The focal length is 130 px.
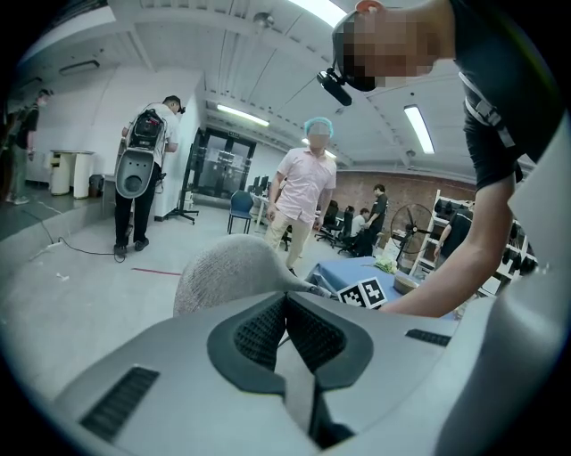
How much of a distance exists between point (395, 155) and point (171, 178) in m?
5.447

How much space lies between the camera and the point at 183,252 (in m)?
1.440

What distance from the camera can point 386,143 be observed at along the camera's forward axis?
2613mm

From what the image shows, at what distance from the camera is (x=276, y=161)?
5045mm

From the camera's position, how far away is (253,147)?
4.639 metres

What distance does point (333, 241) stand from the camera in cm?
378.9

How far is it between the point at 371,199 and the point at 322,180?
3.695 meters

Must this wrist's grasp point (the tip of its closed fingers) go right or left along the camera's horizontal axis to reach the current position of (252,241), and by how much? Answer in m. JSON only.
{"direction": "left", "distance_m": 0.076}

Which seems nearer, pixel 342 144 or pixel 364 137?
pixel 364 137

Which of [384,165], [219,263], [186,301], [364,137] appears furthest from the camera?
[384,165]

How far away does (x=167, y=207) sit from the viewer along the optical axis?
2.180 meters

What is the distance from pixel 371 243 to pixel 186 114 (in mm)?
4611

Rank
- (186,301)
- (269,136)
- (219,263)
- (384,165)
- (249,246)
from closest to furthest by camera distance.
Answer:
(186,301) → (219,263) → (249,246) → (384,165) → (269,136)

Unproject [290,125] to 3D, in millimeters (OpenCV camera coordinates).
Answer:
(167, -2772, 3243)

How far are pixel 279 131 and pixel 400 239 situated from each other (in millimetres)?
4625

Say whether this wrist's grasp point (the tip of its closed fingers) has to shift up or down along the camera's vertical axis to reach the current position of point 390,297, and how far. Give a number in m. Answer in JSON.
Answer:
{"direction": "down", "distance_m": 0.250}

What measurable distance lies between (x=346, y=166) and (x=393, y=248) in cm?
341.5

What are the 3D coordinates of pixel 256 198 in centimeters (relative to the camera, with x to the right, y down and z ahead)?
(-77.5, -74.5, 366.9)

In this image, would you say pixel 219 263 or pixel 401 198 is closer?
pixel 219 263

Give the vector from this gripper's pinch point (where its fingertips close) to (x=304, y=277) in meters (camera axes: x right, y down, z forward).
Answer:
(0.266, 0.659, 1.632)

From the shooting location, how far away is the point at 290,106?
2465 millimetres

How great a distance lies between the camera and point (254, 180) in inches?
184.37

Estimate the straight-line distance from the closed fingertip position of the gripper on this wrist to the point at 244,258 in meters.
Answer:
0.176

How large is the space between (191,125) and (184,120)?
1.865ft

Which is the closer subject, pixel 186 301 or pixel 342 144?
pixel 186 301

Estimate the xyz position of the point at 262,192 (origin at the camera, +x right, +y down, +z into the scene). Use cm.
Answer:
(-51.4, -76.4, 313.5)

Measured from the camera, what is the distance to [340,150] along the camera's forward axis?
4071 millimetres
